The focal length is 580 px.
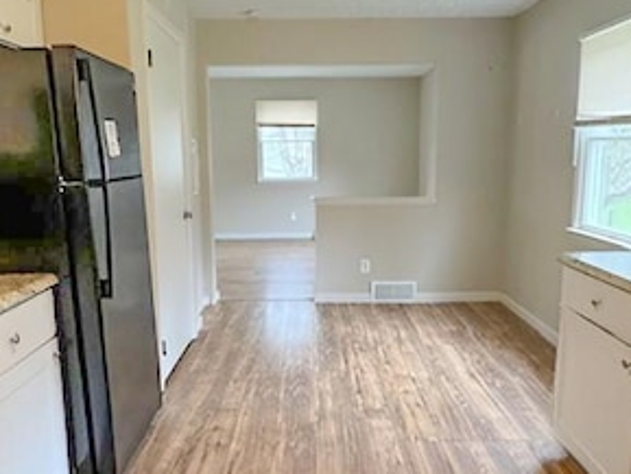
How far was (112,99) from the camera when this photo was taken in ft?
7.76

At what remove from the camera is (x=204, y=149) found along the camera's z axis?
4953 millimetres

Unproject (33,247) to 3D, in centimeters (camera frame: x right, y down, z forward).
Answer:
(-102, 4, 212)

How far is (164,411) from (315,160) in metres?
5.80

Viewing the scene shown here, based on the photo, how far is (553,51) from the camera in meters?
4.26

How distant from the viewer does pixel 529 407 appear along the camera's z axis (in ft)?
10.1

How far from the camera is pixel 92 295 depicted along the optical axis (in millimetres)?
2190

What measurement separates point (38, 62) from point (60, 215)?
21.0 inches

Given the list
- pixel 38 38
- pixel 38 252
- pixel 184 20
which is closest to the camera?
pixel 38 252

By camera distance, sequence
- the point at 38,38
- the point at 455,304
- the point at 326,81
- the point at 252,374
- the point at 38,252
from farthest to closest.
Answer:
the point at 326,81 → the point at 455,304 → the point at 252,374 → the point at 38,38 → the point at 38,252

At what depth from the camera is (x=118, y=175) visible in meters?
2.40

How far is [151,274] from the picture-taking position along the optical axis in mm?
3003

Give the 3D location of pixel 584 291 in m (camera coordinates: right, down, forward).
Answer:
(1.07, 0.22, 2.33)

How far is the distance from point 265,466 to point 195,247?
2416mm

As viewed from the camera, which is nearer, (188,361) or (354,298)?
(188,361)

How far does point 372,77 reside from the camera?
8003 millimetres

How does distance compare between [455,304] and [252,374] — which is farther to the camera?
[455,304]

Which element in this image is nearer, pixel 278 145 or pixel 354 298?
pixel 354 298

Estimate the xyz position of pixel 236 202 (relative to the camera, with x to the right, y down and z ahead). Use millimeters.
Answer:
(-1175, -512, 8703)

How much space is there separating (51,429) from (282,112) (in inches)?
267

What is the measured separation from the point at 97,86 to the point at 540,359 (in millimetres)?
3116

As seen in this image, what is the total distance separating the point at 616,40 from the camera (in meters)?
3.45

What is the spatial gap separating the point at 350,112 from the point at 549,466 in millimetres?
6387
